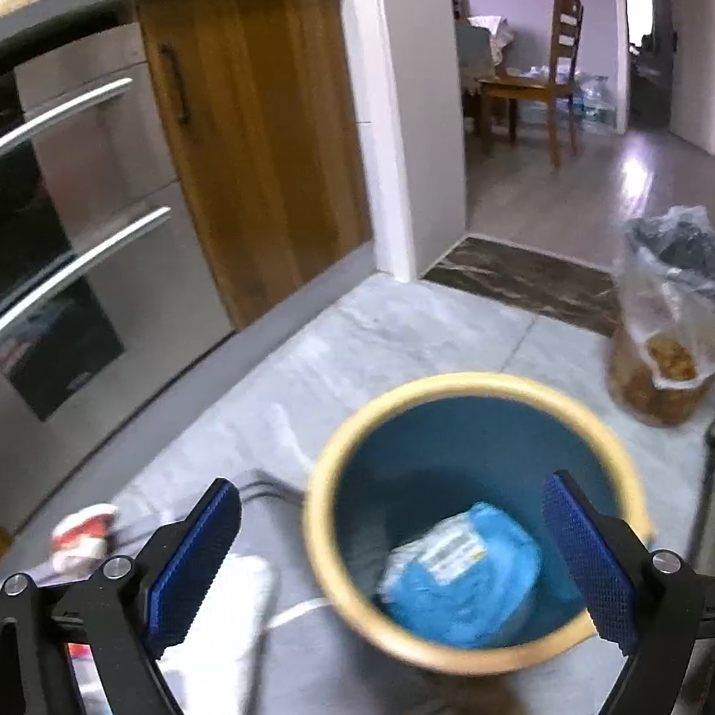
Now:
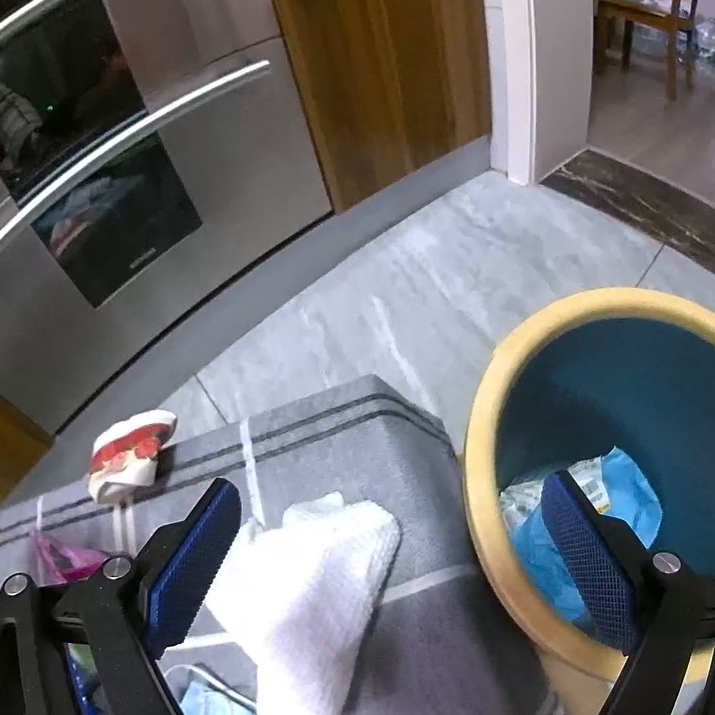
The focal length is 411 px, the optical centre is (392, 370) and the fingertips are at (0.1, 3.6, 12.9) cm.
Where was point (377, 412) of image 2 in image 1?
[257, 494]
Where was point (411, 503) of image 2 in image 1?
[285, 556]
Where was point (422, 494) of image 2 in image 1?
[294, 549]
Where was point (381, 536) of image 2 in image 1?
[262, 579]
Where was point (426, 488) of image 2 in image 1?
[296, 545]
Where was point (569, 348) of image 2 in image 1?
[396, 432]
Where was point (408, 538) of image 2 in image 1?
[284, 580]
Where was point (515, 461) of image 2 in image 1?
[374, 526]
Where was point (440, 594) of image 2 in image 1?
[313, 618]
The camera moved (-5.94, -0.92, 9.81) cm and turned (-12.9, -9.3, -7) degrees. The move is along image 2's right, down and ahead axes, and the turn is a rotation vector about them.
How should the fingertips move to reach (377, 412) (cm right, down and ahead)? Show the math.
In image 1: (257, 494)
Lens distortion: too large to triangulate
Depth ≈ 27.6 cm
Right of the camera = (x - centre x) × depth / focal length = (377 - 392) × 27.6 / 411 = -1.0 cm
Down from the camera = (y - centre y) × depth / focal length = (412 - 370) × 27.6 / 411 = 2.8 cm
From the fingertips = (right, down, depth) - fingertips = (-1.0, 2.8, 27.6) - (0.1, 3.6, 12.9) = (-1.1, -0.8, 14.7) cm
Between the fingers? no
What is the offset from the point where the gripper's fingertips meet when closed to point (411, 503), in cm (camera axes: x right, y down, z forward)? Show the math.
In image 1: (285, 556)
Lens distortion: too large to triangulate
Depth ≈ 23.7 cm
Right of the camera ≈ 1.1 cm
Down from the camera ≈ 8.0 cm
From the fingertips = (right, down, depth) - fingertips = (1.1, 8.0, 23.7) - (0.1, 3.6, 12.9) = (1.0, 4.4, 10.8) cm
Between the fingers? no
